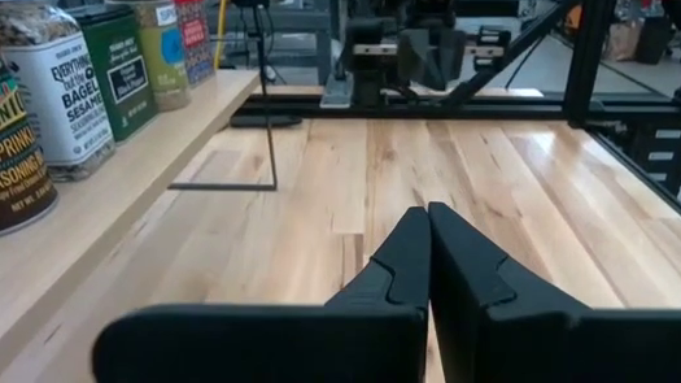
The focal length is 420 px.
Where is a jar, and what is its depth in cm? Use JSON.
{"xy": [39, 31], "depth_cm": 20.5}
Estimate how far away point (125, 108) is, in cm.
28.1
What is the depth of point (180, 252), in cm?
41.2
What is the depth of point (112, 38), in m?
0.27
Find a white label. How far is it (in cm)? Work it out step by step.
Position in the image: (51, 66)
Endpoints: (43, 44), (80, 162)
Apparent span = √((80 - 43)² + (162 - 44)²) = 124 px
Physical span ≈ 6.4 cm
Depth = focal length · physical span / apparent span = 420 · 6.4 / 124 = 21.7 cm
